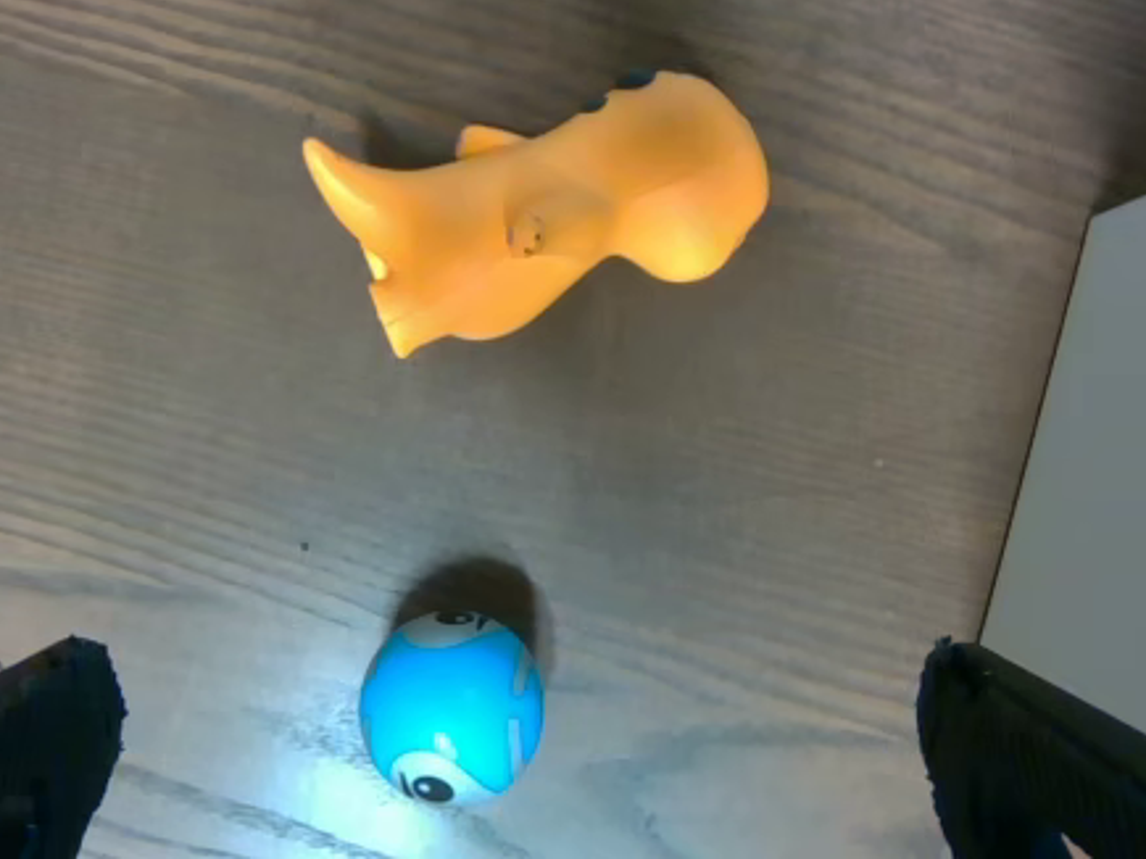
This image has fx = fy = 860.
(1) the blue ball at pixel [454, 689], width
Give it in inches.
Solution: Approximately 2.2in.
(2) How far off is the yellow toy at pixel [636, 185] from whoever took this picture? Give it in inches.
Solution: 10.4in.
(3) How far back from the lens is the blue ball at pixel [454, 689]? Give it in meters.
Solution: Roughly 0.253m from the viewpoint.
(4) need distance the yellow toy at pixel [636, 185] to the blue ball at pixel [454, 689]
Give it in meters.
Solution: Somewhere around 0.162m.
